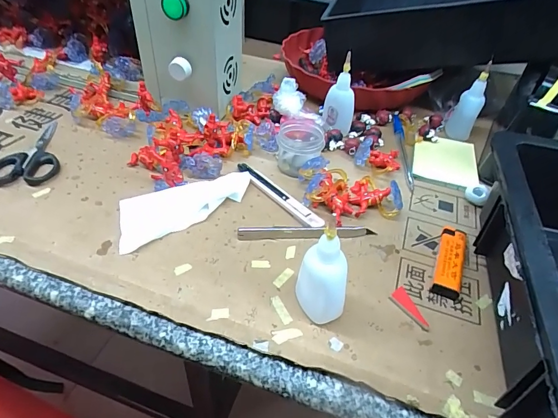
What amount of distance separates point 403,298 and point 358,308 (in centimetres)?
4.2

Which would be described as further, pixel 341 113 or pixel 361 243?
pixel 341 113

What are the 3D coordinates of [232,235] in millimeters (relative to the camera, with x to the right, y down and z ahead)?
(-45, 26, 363)

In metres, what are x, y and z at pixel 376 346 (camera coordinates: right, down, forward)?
(0.074, 0.105, 0.288)

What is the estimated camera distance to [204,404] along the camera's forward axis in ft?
2.699

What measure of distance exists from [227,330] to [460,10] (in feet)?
1.571

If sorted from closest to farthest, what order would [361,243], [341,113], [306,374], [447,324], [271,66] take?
1. [306,374]
2. [447,324]
3. [361,243]
4. [341,113]
5. [271,66]

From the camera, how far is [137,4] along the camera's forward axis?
488 millimetres

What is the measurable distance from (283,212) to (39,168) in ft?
0.906

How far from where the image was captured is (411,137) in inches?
20.87

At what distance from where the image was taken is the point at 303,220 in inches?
14.92

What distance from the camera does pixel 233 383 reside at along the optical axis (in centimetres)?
81.6

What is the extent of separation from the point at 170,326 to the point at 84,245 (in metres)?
0.117

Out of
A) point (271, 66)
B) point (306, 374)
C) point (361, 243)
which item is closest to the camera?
point (306, 374)

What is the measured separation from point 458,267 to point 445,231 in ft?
0.161

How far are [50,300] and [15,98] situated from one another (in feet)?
1.196

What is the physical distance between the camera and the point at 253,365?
0.282 meters

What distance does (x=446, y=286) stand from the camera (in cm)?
32.3

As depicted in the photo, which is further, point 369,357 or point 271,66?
point 271,66

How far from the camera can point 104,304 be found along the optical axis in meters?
0.311

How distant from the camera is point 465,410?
0.258 m

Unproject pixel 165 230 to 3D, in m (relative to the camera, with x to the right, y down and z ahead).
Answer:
(-0.110, 0.021, 0.365)

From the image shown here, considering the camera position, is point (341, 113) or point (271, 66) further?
point (271, 66)
